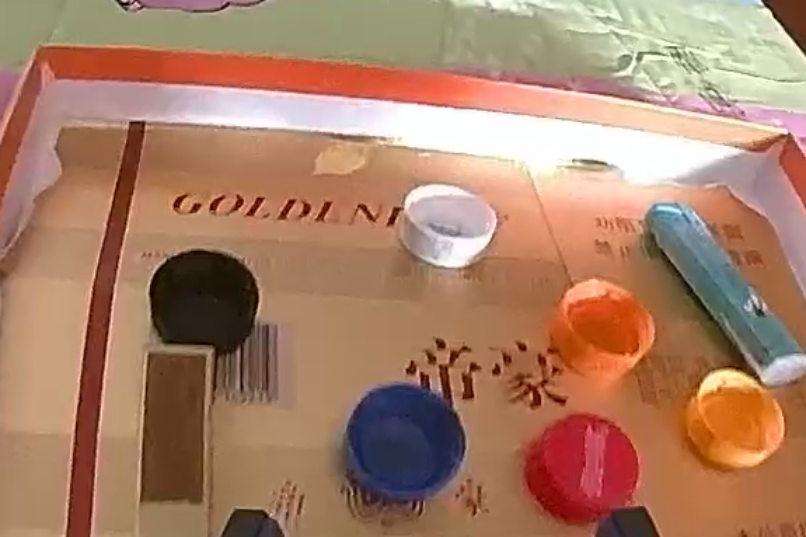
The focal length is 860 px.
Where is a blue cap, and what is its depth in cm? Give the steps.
Pixel: (407, 440)
Edges: (405, 382), (405, 509)
Size in the image = 509 − 382 = 127 px
Real size ≈ 3.3 cm
Depth = focal length × real size / size in the image = 860 × 3.3 / 127 = 22.3 cm
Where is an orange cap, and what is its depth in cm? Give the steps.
Pixel: (606, 325)
Edges: (554, 310), (648, 354)
Size in the image = √((648 − 554)² + (354 − 310)²) = 104 px
Real size ≈ 3.3 cm
Depth = focal length × real size / size in the image = 860 × 3.3 / 104 = 27.3 cm
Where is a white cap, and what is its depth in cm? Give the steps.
Pixel: (449, 223)
Edges: (399, 211), (491, 242)
Size in the image = √((491 − 399)² + (242 − 211)²) = 97 px
Real size ≈ 3.1 cm
Depth = focal length × real size / size in the image = 860 × 3.1 / 97 = 27.5 cm
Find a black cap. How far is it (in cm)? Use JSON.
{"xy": [203, 300], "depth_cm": 22.5}
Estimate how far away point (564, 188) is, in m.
0.326
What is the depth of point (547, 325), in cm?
26.8
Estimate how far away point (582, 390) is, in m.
0.254
